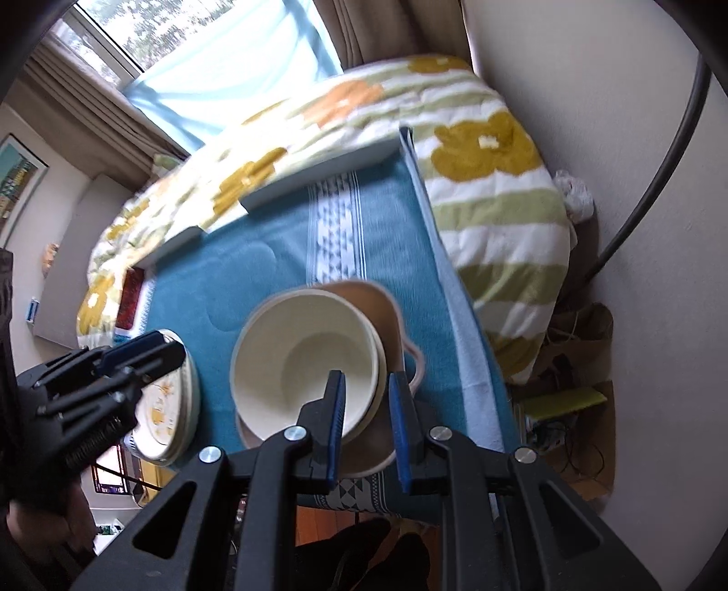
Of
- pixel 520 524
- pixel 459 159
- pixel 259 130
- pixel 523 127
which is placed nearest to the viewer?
pixel 520 524

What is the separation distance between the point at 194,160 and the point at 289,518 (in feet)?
4.722

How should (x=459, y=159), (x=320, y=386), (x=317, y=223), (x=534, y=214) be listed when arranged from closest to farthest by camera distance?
(x=320, y=386) → (x=317, y=223) → (x=534, y=214) → (x=459, y=159)

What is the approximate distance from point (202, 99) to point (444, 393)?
5.779 feet

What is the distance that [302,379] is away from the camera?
0.515 feet

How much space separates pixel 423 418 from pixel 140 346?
17.0 centimetres

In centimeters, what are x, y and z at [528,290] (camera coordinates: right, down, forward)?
(28.9, -3.4, 43.3)

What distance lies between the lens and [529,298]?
436 millimetres

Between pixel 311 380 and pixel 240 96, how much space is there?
1.641 meters

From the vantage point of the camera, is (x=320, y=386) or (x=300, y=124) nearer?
(x=320, y=386)

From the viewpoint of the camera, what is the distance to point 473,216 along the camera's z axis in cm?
46.8

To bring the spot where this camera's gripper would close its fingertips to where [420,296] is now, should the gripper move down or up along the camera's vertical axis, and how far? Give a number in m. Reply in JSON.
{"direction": "up", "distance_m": 0.049}

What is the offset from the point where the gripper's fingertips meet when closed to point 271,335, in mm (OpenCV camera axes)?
(-56, -21, 28)

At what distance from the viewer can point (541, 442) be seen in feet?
2.197

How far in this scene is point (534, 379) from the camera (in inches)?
27.31

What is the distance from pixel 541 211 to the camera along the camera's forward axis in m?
0.406

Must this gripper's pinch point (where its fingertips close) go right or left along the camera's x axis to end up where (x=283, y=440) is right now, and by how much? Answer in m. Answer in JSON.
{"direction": "left", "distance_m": 0.024}

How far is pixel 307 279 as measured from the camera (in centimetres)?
30.9

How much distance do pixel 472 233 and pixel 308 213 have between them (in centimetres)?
29.1

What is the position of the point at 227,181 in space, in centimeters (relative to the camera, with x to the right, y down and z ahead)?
(-47.1, -44.2, 80.0)

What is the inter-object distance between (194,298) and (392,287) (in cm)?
31.6

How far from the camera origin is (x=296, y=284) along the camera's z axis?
0.314m

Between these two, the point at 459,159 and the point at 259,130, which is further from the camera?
the point at 259,130

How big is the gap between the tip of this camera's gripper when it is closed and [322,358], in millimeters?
38

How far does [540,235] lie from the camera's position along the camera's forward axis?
0.406 metres

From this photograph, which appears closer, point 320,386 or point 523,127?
point 320,386

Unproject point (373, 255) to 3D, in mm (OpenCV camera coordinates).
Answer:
(9, -57, 291)
